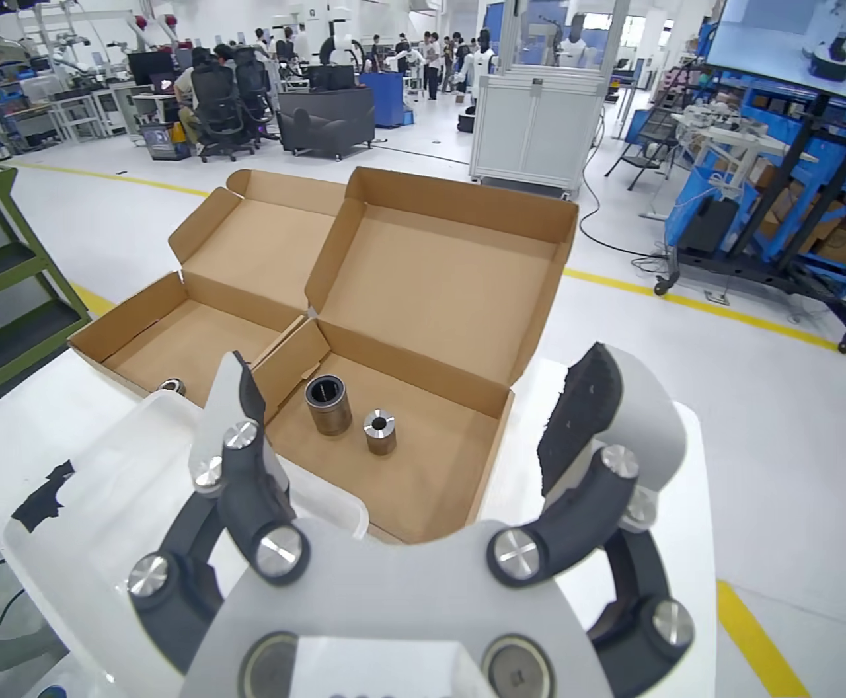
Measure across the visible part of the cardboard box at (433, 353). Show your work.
Real size ≈ 30.3 cm
Endpoints: (317, 311), (513, 382)
Apparent size = √((513 - 317)² + (382 - 311)²) = 208 px
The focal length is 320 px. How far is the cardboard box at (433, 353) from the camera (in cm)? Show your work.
Distance from the camera = focal length × real size / apparent size = 320 × 30.3 / 208 = 46.6 cm
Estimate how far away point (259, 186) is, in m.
0.650
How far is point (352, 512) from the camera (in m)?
0.279
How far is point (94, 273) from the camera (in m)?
1.621
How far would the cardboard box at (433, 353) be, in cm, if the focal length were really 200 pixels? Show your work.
Distance from the camera = focal length × real size / apparent size = 200 × 30.3 / 208 = 29.1 cm
